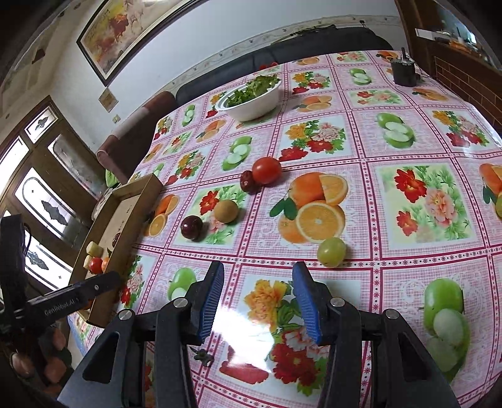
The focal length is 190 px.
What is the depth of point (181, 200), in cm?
29.5
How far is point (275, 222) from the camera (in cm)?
19.2
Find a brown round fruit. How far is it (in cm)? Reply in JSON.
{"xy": [226, 211], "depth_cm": 20.5}
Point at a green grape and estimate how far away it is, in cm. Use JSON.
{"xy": [331, 252], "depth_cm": 13.2}
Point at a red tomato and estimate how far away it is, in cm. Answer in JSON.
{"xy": [267, 170], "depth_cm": 21.4}
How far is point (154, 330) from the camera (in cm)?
5.9
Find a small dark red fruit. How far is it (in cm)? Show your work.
Pixel: (246, 181)
Endpoints: (242, 173), (254, 193)
Span in the image = sqrt((254 - 242)^2 + (193 - 173)^2) = 23 px
Actual span ≈ 2.9 cm
Distance = focal length * actual span / span in the image = 190 * 2.9 / 23 = 24.0 cm
